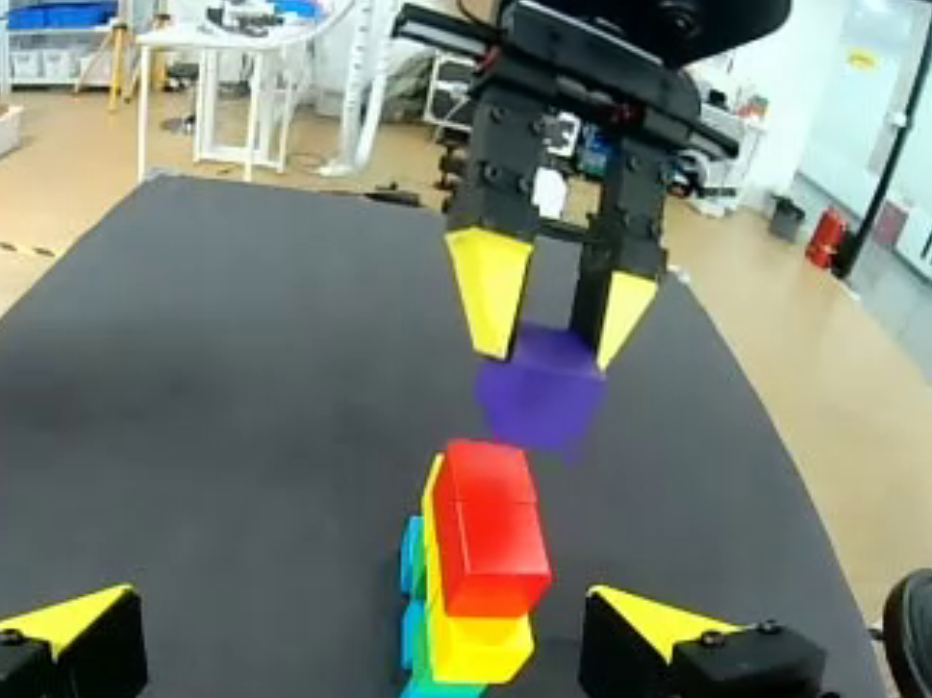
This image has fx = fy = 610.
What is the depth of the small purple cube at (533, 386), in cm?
19.7
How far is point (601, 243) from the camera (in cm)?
20.2
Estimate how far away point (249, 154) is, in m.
2.506
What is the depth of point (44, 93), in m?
3.536
